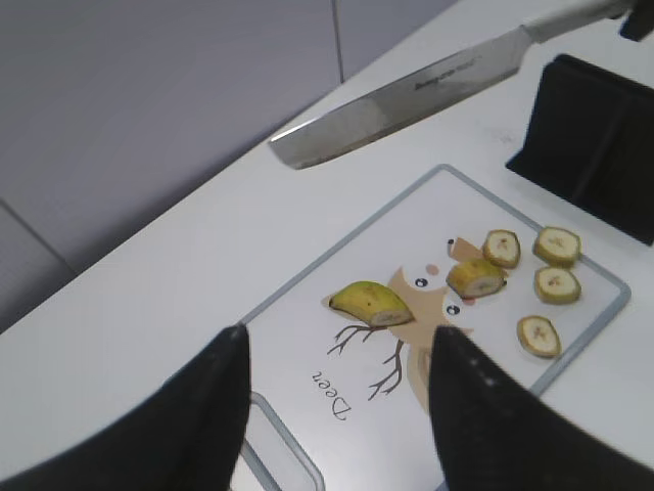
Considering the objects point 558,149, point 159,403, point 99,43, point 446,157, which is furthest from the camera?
point 446,157

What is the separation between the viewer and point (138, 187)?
1.828ft

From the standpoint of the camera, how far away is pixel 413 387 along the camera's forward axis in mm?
423

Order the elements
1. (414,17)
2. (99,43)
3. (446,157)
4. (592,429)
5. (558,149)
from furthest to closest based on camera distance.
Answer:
1. (414,17)
2. (446,157)
3. (558,149)
4. (99,43)
5. (592,429)

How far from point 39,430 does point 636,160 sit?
582 millimetres

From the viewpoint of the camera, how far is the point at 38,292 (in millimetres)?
553

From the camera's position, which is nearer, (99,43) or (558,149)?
(99,43)

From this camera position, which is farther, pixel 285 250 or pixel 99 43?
pixel 285 250

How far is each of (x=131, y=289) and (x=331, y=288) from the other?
0.709 feet

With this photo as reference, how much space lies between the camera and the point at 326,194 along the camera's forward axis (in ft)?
1.838

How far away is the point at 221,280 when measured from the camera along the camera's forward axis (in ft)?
1.708

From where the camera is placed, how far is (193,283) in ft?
1.719

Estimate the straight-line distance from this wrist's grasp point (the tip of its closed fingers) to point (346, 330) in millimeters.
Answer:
347

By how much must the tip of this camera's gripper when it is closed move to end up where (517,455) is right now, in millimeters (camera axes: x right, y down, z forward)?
(24, -2, -51)

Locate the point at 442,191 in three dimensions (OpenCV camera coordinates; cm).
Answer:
(12.0, -4.2, 53.3)

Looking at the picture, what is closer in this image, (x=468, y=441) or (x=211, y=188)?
(x=468, y=441)

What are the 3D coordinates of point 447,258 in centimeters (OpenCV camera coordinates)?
(11.4, 2.7, 48.6)

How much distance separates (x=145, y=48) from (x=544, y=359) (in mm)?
447

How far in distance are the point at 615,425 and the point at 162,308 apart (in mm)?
414

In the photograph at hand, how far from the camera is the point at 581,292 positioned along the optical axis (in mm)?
446

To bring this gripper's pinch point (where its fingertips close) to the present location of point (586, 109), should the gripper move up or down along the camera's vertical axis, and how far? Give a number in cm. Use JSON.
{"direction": "up", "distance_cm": 13.7}

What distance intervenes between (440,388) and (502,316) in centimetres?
36.2

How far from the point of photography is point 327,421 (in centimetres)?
41.9

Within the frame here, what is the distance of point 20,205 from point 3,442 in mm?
220

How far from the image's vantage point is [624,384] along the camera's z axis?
0.399m

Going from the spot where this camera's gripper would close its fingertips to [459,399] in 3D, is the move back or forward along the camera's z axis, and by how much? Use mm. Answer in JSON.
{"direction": "back", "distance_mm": 25}

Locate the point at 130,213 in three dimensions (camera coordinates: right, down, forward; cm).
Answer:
(-22.6, -2.0, 57.0)
